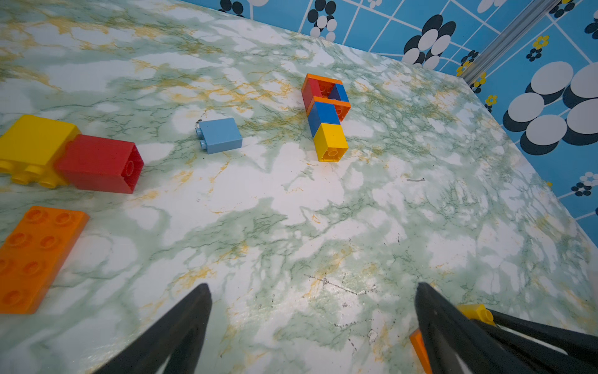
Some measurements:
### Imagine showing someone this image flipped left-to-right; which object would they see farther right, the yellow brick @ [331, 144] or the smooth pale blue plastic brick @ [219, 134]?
The smooth pale blue plastic brick.

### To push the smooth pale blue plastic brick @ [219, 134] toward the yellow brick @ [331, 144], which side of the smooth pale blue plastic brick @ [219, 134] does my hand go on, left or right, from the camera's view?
Left.

